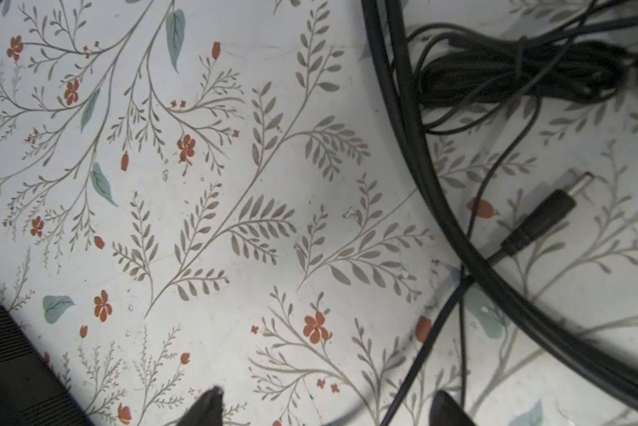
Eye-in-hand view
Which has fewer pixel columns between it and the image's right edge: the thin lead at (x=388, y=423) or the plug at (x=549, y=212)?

The plug

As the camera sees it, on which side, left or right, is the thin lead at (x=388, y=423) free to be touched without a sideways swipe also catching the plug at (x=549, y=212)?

Left

